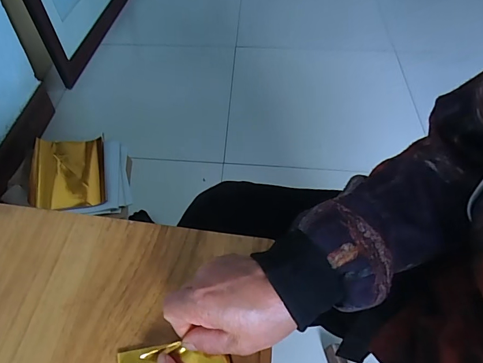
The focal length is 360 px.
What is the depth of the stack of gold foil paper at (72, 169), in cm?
101.0
